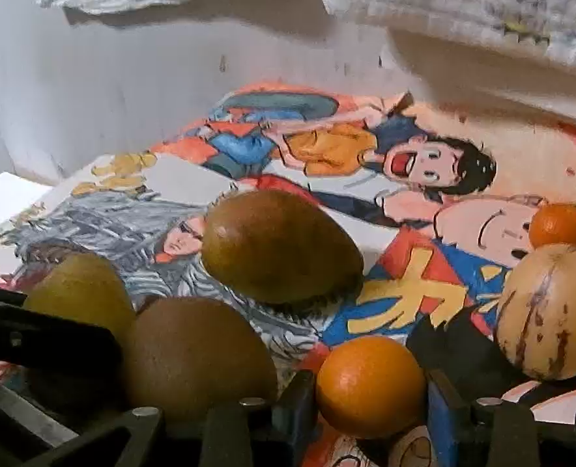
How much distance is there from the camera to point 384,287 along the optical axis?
0.754 feet

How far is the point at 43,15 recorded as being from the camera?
0.685 metres

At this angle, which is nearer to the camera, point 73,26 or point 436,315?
point 436,315

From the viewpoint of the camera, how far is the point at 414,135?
361 mm

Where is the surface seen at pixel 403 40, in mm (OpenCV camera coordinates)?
(82, -147, 340)

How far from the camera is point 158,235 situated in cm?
28.8

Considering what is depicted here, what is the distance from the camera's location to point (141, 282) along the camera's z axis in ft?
0.836

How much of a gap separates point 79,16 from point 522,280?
690mm

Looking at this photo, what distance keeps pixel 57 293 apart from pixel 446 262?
184mm

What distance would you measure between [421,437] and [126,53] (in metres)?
0.591

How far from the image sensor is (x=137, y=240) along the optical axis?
0.285 metres

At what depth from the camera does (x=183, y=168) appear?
350 millimetres

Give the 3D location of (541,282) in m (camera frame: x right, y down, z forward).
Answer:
(0.090, 0.017, 0.157)

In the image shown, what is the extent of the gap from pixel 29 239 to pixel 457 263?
10.59 inches

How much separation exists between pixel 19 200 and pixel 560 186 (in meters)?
1.026

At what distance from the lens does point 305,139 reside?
0.376 m

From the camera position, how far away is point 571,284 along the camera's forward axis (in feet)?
0.494

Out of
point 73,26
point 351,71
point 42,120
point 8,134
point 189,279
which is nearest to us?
point 189,279

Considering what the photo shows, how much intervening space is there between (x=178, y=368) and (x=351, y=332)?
8.4 centimetres

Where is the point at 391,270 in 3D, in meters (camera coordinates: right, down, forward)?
(0.051, 0.019, 0.238)

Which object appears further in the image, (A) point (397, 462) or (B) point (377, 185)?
(B) point (377, 185)

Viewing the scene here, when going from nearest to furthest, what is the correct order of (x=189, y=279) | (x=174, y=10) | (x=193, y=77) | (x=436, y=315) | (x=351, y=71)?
(x=436, y=315)
(x=189, y=279)
(x=351, y=71)
(x=174, y=10)
(x=193, y=77)

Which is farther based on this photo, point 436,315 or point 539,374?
point 436,315
